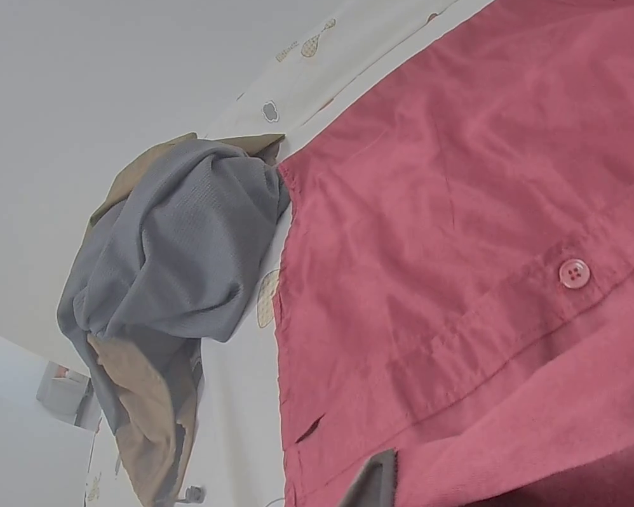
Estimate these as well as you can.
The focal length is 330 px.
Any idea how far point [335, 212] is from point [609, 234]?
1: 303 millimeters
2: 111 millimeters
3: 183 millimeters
3
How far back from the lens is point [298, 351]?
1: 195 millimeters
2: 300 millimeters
1
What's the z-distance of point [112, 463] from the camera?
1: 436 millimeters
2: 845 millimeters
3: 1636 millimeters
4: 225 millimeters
1
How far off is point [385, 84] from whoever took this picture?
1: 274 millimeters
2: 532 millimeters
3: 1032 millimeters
1
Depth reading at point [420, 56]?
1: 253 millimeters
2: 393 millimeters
1
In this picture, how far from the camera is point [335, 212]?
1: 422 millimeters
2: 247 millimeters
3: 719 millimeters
2
